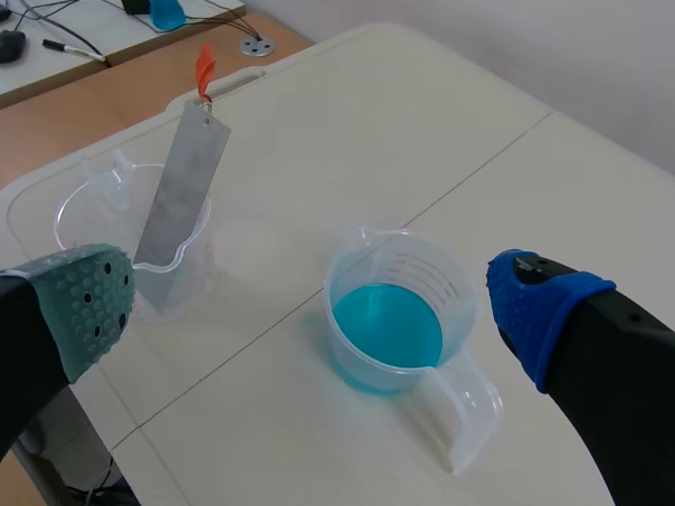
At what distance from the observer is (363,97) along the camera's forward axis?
1.592 feet

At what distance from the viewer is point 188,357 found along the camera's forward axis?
0.316m

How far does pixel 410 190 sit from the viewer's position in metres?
0.410

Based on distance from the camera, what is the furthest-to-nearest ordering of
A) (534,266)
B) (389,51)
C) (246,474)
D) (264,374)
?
(389,51) > (264,374) > (246,474) > (534,266)

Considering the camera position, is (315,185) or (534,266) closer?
(534,266)

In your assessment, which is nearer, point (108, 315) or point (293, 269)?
point (108, 315)

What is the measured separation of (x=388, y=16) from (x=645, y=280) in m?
0.619

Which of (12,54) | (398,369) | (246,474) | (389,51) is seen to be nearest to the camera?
(398,369)

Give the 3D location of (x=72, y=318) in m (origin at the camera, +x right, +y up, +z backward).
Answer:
(-0.054, -0.013, -0.090)

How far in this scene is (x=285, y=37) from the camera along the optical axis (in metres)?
0.941

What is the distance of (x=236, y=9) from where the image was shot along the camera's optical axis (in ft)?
3.242

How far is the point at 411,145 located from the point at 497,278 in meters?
0.359

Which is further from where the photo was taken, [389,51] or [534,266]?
[389,51]

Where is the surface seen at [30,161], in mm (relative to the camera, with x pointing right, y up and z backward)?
(-497, 148, -715)

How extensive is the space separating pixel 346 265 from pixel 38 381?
207mm

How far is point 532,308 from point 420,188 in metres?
0.329

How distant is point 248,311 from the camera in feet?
1.103

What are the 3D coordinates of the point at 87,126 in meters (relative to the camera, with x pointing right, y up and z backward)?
(-0.433, 0.219, -0.764)

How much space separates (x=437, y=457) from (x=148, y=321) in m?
0.226

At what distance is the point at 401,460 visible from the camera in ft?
0.922

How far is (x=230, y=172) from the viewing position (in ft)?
1.360

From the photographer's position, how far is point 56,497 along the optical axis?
458 mm

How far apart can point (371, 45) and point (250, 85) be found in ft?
0.550
